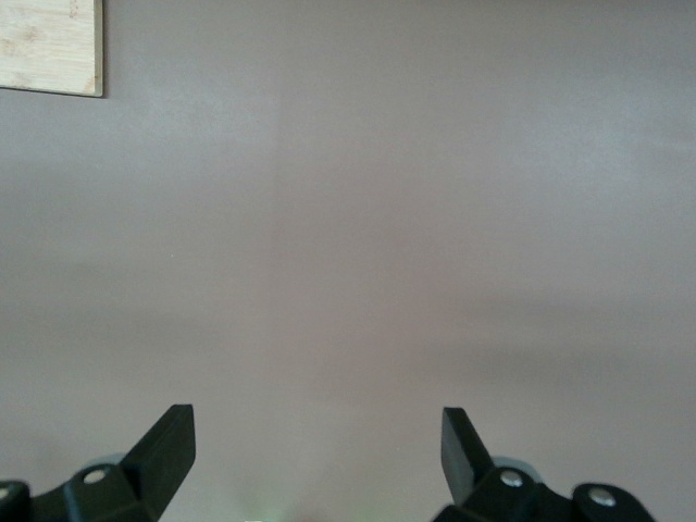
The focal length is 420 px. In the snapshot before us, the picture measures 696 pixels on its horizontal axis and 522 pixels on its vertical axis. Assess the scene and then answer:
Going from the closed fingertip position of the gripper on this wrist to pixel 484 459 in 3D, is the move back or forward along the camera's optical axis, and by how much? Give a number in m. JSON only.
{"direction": "back", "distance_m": 0.050}

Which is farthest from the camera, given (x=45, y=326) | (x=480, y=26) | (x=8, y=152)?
(x=45, y=326)

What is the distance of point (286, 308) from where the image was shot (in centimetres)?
59.2

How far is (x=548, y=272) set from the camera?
0.57m

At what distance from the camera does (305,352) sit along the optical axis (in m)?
0.60

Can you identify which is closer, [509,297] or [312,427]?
[509,297]

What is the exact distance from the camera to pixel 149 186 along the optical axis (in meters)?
0.57

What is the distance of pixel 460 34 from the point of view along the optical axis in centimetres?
52.0

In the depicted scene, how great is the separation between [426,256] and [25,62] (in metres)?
0.58

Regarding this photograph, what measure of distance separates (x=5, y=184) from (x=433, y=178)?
1.921ft

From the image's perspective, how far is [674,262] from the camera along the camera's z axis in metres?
0.56

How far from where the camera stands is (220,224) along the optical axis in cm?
57.5

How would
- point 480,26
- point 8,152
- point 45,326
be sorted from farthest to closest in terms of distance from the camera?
point 45,326
point 8,152
point 480,26

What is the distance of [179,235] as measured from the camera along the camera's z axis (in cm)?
58.0

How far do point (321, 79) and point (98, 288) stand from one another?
427 mm

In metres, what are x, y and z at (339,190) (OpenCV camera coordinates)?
(-0.015, -0.096, 0.561)

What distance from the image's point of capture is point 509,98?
53.1 cm

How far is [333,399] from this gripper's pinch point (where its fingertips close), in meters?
0.47

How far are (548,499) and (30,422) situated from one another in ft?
2.57

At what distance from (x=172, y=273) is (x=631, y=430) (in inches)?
27.36

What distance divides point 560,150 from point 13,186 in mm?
739

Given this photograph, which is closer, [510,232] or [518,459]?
[510,232]

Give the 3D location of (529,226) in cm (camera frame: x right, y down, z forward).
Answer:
(23.7, -4.8, 55.9)

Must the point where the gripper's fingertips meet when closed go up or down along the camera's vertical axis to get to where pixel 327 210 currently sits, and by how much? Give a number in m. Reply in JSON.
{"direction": "up", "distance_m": 0.130}

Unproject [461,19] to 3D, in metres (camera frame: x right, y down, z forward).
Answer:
(0.137, -0.302, 0.517)

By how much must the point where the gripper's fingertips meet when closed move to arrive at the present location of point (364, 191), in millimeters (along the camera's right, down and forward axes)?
(29, -154, 396)

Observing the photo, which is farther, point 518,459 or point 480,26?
point 518,459
